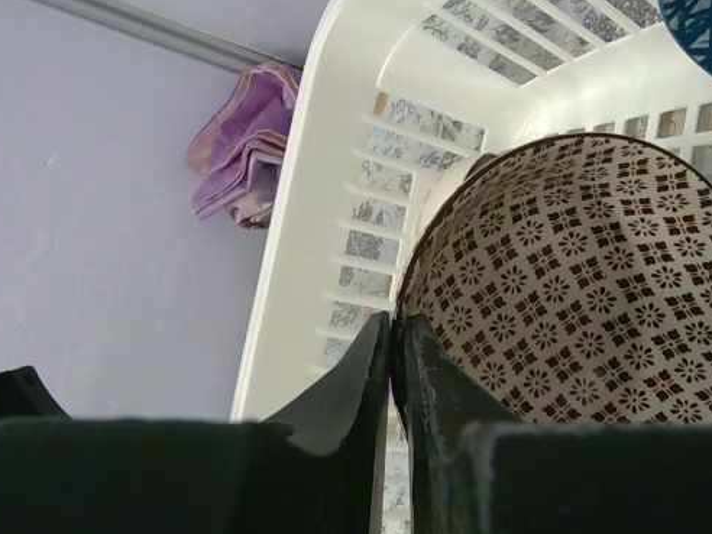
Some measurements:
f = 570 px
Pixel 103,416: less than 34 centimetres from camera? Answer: No
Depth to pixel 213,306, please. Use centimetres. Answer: 79 centimetres
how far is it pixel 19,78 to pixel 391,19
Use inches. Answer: 23 inches
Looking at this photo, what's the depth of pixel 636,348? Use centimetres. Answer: 18 centimetres
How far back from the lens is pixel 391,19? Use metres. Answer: 0.27 metres
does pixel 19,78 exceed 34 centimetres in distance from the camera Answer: Yes
